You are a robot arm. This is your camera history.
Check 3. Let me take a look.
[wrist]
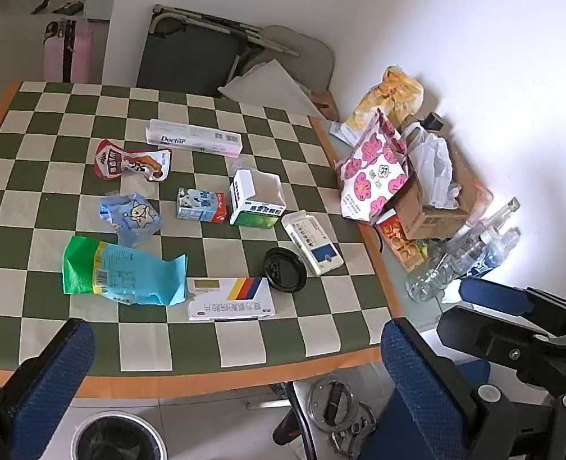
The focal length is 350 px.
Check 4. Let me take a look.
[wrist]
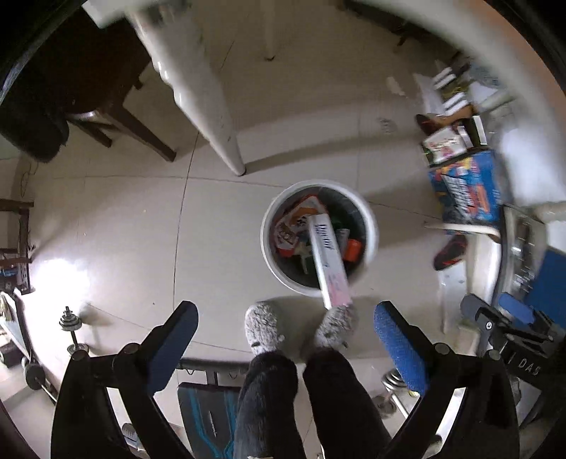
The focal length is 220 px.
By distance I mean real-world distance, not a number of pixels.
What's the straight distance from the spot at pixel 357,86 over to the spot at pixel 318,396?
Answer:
112.3 cm.
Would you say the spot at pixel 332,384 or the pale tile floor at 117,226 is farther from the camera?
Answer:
The pale tile floor at 117,226.
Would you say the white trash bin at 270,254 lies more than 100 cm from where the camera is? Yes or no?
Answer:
No.
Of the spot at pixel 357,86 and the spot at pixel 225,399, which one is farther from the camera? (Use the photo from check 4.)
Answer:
The spot at pixel 357,86.
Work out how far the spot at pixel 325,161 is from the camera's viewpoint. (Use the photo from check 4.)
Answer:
71.6 cm.
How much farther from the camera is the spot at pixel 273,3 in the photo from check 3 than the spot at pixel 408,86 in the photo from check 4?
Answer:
52.8 cm.
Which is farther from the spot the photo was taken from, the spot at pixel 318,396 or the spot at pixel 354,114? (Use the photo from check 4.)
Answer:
The spot at pixel 354,114.
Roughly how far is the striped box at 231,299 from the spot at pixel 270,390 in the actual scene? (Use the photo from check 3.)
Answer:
84.2 cm.
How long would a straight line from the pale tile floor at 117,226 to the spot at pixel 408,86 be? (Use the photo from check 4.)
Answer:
146.6 cm.
